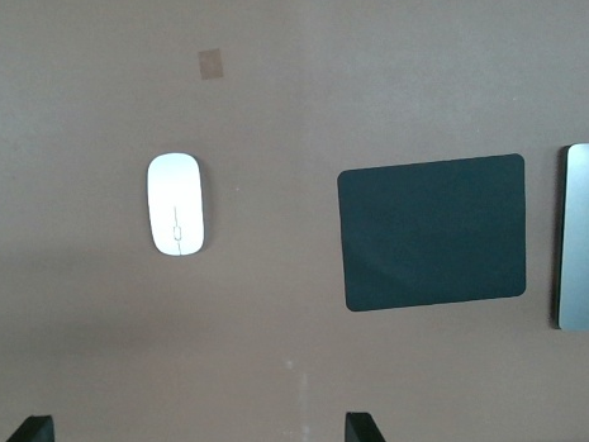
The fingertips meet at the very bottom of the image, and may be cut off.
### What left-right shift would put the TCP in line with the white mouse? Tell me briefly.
That's 5.5 centimetres to the left.

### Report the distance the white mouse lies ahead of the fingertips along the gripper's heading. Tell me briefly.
Looks like 38.2 centimetres.

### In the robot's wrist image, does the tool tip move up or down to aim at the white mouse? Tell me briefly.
Head up to aim at the white mouse.

